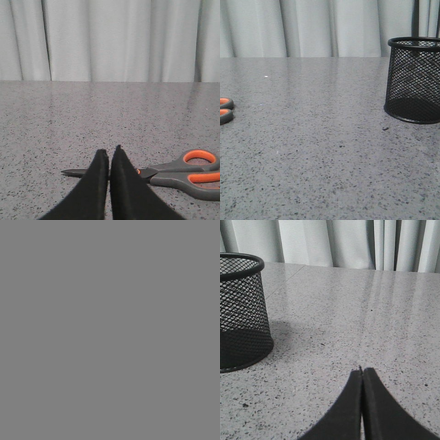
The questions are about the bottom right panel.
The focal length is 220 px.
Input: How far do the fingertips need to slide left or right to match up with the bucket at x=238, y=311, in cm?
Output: left by 11.1
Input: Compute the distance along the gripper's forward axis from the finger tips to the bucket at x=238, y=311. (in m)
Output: 0.097
